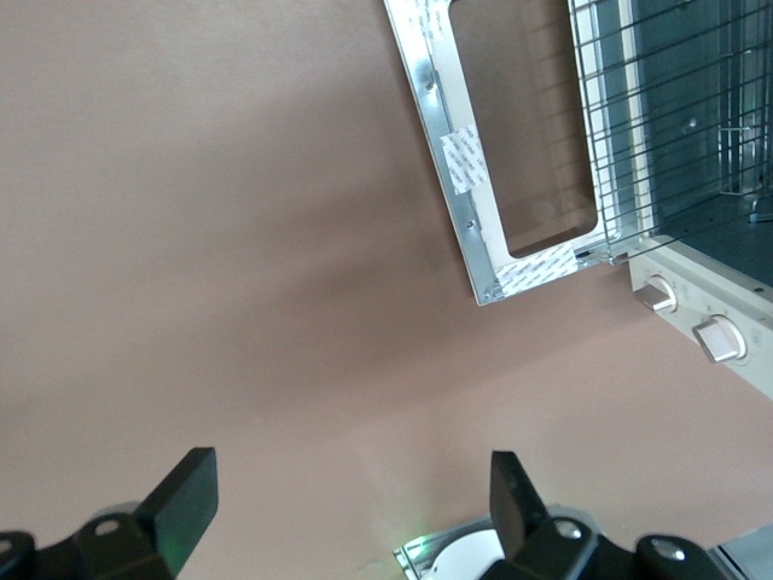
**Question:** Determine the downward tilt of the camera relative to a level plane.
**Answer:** 63 degrees

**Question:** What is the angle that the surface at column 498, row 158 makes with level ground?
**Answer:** 0 degrees

